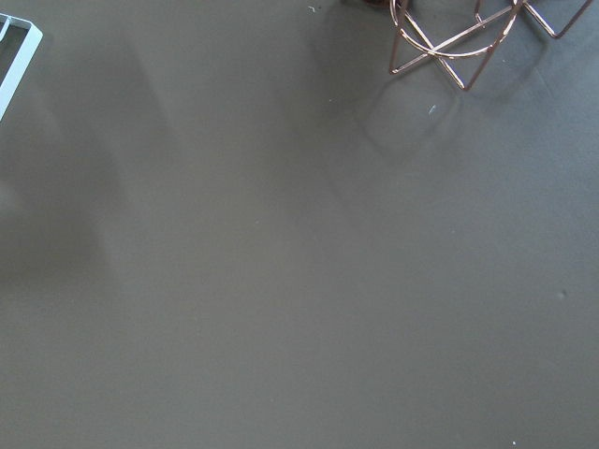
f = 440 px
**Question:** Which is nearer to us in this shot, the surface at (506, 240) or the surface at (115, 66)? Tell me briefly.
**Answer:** The surface at (506, 240) is closest.

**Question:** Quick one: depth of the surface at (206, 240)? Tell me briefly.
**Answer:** It's about 33.7 cm away.

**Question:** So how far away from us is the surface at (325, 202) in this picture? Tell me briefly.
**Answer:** I'd say 33.7 cm.

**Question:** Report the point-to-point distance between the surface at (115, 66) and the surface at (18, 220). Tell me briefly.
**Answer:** Roughly 15.2 cm in a straight line.

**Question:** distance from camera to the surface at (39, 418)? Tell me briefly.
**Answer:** It's roughly 31.7 cm from the lens.

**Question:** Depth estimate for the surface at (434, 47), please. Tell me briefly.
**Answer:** The camera is 35.9 cm from the surface at (434, 47).

